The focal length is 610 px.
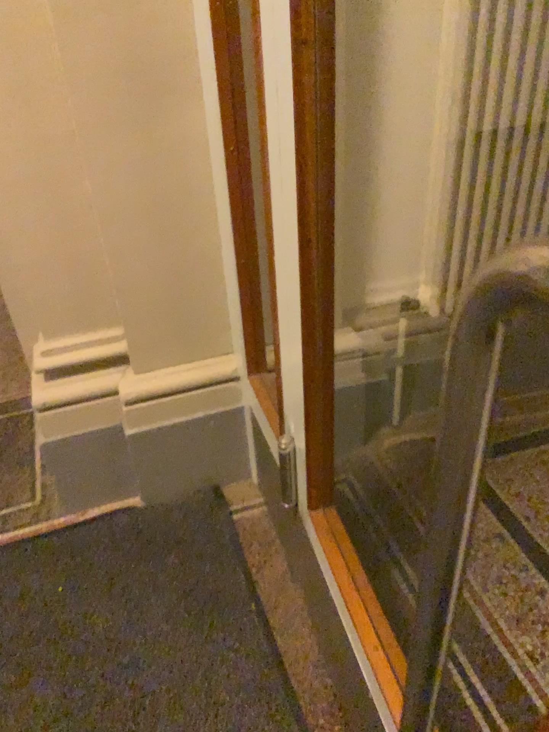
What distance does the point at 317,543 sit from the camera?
3.85 feet

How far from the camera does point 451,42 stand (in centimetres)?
144

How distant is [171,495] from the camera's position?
1.77 meters

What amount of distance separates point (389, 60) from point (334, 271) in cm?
52

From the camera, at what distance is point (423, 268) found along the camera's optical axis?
5.92ft

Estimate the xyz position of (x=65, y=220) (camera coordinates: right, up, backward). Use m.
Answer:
(-0.47, 0.32, -1.40)

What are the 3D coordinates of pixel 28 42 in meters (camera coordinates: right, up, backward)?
(-0.48, 0.61, -1.20)

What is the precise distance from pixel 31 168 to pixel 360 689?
133cm

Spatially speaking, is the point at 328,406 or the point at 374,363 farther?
the point at 374,363

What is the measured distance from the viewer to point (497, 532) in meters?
1.65

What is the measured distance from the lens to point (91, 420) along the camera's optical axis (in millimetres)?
1637

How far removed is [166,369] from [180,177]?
50cm

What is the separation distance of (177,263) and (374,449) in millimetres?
879

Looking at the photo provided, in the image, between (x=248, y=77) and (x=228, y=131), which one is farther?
(x=228, y=131)

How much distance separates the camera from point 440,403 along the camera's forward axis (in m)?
1.61

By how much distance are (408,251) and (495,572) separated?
0.90 meters

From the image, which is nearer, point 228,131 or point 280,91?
point 280,91

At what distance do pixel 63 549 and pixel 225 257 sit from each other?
0.91 meters

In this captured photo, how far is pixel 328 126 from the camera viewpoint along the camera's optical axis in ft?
2.65

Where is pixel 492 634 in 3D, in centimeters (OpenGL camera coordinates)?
(45, -58, -128)

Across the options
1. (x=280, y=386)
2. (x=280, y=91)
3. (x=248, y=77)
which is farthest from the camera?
(x=280, y=386)

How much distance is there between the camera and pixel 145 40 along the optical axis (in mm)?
1197

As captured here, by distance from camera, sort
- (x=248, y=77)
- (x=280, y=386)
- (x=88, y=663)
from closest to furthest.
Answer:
(x=248, y=77)
(x=280, y=386)
(x=88, y=663)
